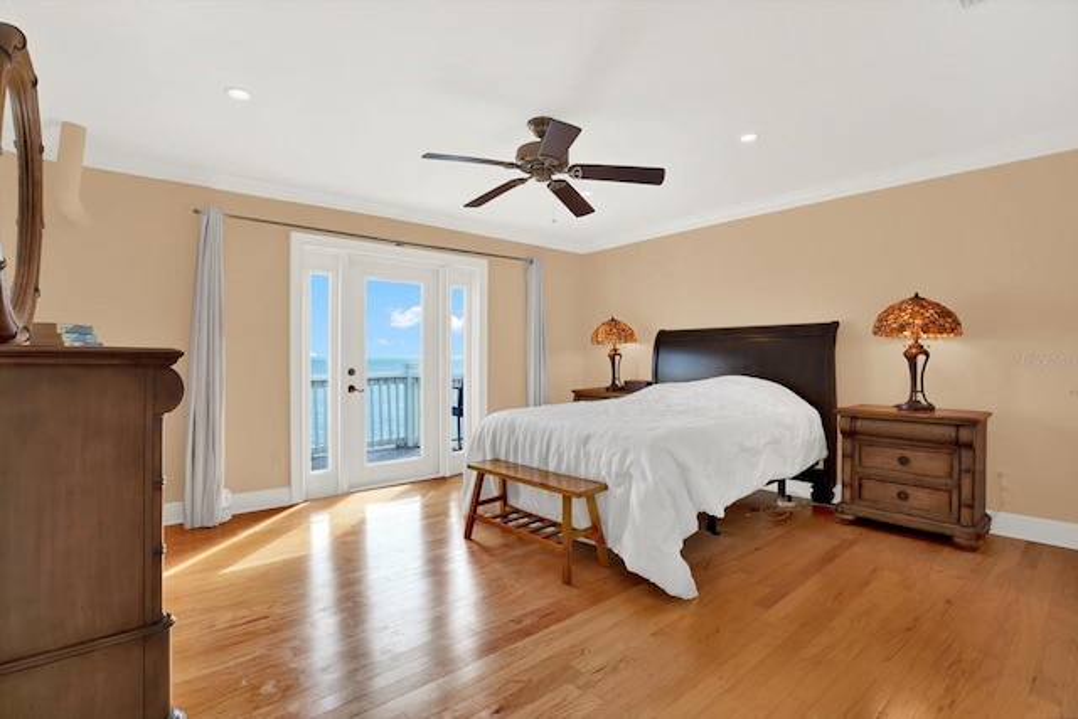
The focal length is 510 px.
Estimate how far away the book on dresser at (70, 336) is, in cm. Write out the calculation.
Endpoints: (29, 339), (102, 343)
Physical size ~ 18.2 cm
Size in pixels = sqrt((102 - 29)**2 + (343 - 339)**2) = 73 px
Distance = focal length * physical size / size in pixels = 510 * 18.2 / 73 = 127.2 cm
